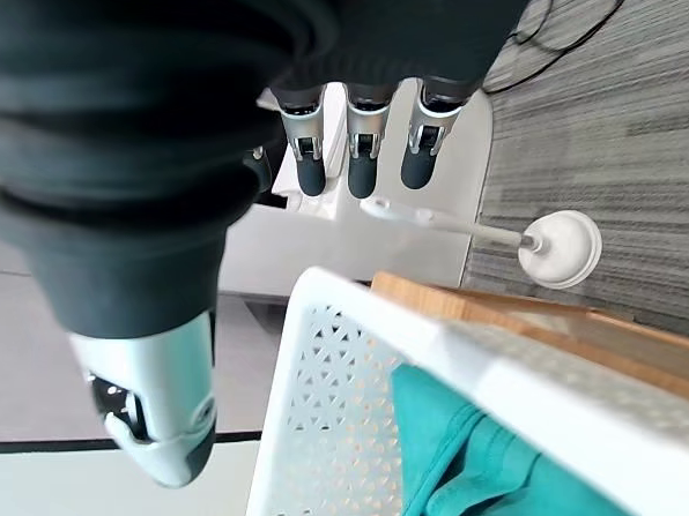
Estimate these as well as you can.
Distance of the surface at (x=501, y=42) relative to the surface at (x=498, y=83)?
Answer:
77.7 cm
Let me check the distance from the surface at (x=610, y=369) to the surface at (x=189, y=372).
Answer:
12.1 cm
Which is more close to camera, the surface at (x=501, y=42) or the surface at (x=610, y=369)?
Answer:
the surface at (x=501, y=42)
